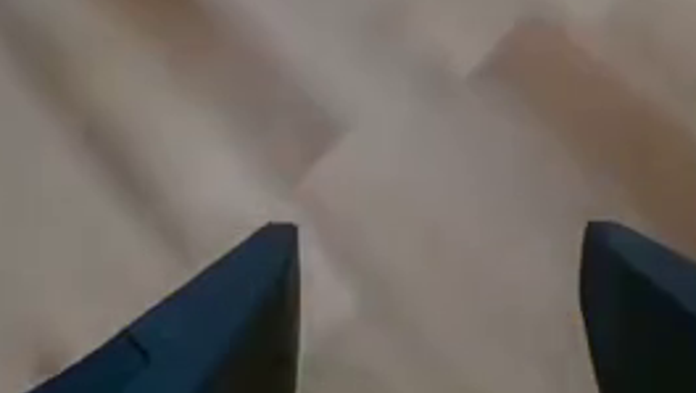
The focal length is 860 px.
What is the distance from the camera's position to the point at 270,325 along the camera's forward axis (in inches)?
3.40

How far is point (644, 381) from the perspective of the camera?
8.9cm

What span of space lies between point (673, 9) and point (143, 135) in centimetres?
21.3

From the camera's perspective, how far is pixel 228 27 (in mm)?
358

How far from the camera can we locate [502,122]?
0.309 meters

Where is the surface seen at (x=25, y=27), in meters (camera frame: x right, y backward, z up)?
(-0.149, -0.394, 0.078)

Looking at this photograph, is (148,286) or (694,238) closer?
(694,238)

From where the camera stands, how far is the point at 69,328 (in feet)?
1.125

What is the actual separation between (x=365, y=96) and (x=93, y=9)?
0.141 metres

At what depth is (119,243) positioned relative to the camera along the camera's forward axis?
1.135ft

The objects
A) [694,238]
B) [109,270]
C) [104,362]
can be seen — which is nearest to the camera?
[104,362]

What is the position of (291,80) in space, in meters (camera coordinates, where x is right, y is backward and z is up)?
(-0.022, -0.341, 0.047)

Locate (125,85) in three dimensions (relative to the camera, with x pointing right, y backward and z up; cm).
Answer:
(-9.5, -36.6, 4.8)

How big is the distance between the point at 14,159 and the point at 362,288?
170 millimetres

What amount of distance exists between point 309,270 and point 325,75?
0.253 ft

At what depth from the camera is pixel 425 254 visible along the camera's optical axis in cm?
30.5

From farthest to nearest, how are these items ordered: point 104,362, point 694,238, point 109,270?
point 109,270, point 694,238, point 104,362

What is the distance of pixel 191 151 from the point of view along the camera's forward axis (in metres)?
0.347

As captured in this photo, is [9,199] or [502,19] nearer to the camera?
[502,19]

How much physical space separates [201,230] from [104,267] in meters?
0.044

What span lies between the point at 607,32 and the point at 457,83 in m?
0.058

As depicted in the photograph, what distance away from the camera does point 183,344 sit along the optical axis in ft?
0.242

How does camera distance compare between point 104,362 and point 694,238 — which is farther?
point 694,238
